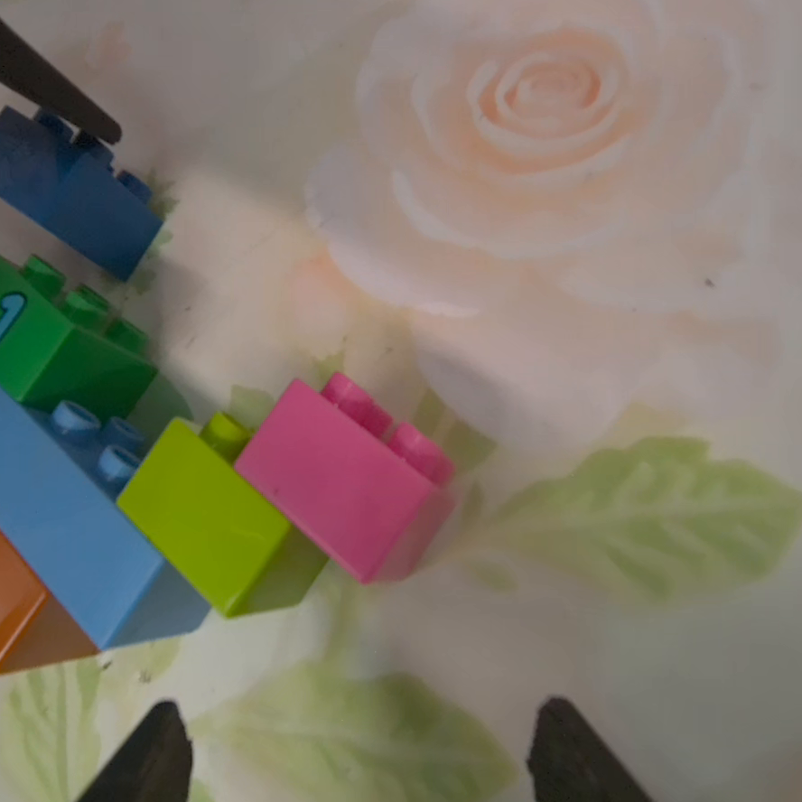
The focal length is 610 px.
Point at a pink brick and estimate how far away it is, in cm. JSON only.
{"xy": [359, 489], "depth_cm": 10.6}
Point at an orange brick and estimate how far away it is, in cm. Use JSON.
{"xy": [16, 631], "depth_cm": 12.0}
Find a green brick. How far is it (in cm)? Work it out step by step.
Position in the image: (46, 341)
Opposite edges: (14, 399), (91, 290)
Span in the image = √((91 - 14)² + (399 - 290)²) = 133 px
Actual span ≈ 3.0 cm
Distance from the camera = focal length × actual span / span in the image = 610 × 3.0 / 133 = 13.8 cm
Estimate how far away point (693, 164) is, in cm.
13.1
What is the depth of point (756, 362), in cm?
11.8
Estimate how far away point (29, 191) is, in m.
0.145
